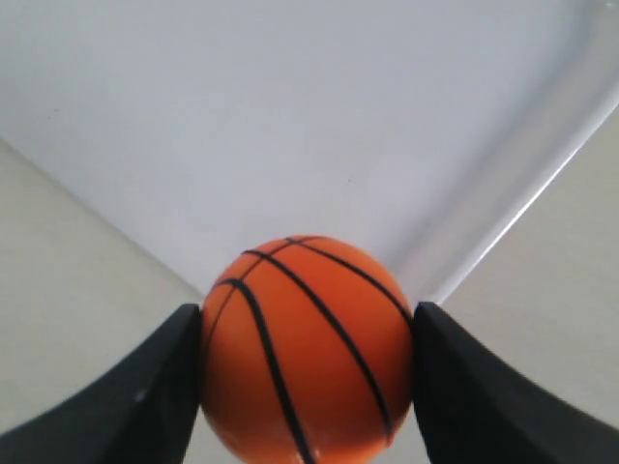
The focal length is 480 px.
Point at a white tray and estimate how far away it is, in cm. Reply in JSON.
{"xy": [394, 128], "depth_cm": 18.8}
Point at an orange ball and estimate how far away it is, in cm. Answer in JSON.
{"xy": [308, 338], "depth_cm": 9.7}
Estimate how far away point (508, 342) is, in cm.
19.2
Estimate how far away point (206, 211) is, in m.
0.198
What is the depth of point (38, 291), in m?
0.211
